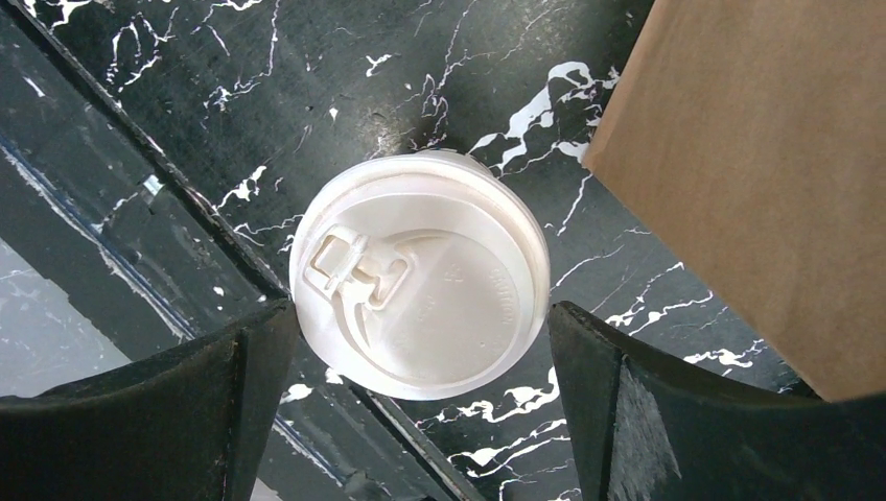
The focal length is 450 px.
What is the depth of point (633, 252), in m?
0.259
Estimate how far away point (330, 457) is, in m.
0.344
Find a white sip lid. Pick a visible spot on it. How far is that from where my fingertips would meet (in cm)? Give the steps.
Where the fingertips would meet: pixel (419, 308), depth ≈ 14.9 cm
White sip lid: pixel (419, 265), depth ≈ 14.3 cm
Forward = object depth − fingertip depth = 14.3 − 14.9 = -0.6 cm
Right of the fingertips ≈ 0.0 cm
Down from the fingertips ≈ -1.4 cm
Total distance = √(forward² + right² + down²) = √((-0.6)² + 0.0² + (-1.4)²) = 1.5 cm
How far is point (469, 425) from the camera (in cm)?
31.7
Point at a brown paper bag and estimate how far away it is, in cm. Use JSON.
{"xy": [737, 150], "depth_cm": 10.8}
